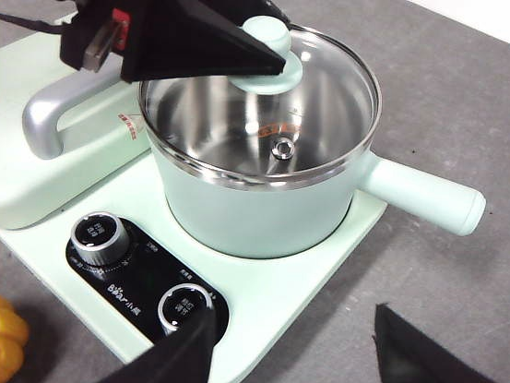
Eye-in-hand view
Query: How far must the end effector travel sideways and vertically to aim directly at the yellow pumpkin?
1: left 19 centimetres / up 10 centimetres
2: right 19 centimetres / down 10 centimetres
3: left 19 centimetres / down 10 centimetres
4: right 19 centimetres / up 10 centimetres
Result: 3
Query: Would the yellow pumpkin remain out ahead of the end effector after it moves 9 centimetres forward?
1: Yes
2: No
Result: 1
